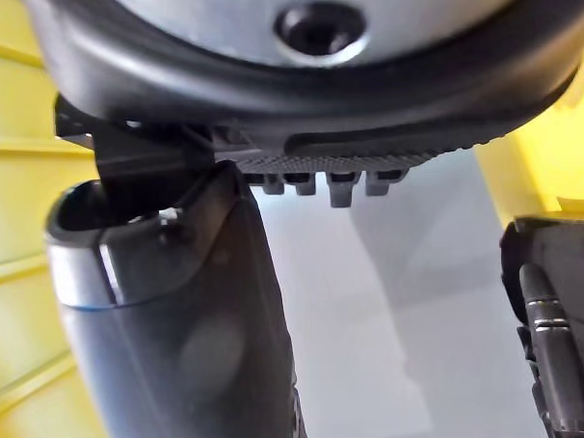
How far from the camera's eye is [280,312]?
85 mm

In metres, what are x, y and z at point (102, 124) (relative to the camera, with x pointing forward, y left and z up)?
(0.063, 0.041, 0.020)

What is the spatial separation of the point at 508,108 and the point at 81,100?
8.9 centimetres

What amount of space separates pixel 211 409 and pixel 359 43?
0.08 metres

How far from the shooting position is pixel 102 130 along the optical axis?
63mm

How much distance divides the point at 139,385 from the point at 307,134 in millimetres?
64

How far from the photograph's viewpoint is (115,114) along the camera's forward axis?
62 millimetres

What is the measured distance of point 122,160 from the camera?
0.06 m

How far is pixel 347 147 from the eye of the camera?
0.221 feet

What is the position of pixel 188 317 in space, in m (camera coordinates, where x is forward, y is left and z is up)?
(0.059, 0.021, -0.020)

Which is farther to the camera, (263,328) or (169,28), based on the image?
(263,328)

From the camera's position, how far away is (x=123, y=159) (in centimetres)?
6.0

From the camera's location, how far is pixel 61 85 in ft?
0.20

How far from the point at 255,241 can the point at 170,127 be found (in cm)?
3.4

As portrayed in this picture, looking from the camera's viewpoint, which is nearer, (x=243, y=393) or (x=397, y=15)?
(x=397, y=15)

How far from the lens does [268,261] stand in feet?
0.27

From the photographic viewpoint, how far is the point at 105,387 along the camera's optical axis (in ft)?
0.20

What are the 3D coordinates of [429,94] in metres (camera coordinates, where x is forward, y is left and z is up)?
(0.055, -0.026, 0.024)

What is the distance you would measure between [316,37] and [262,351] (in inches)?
2.77

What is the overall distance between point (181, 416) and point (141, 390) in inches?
0.44
